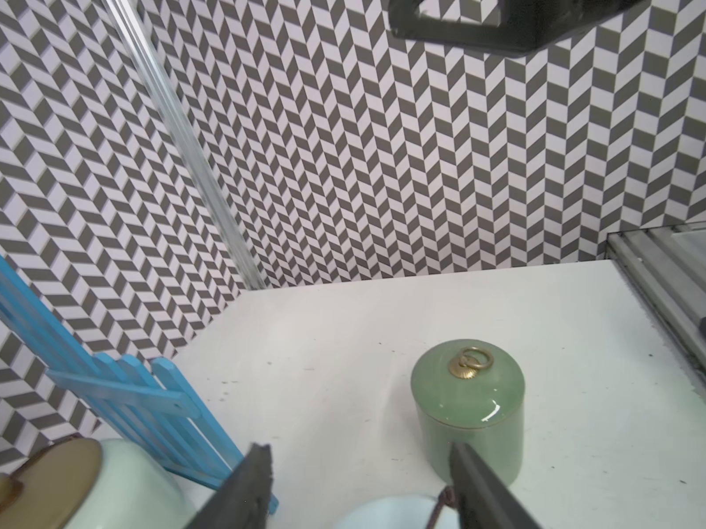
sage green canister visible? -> yes
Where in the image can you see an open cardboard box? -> There isn't an open cardboard box in this view.
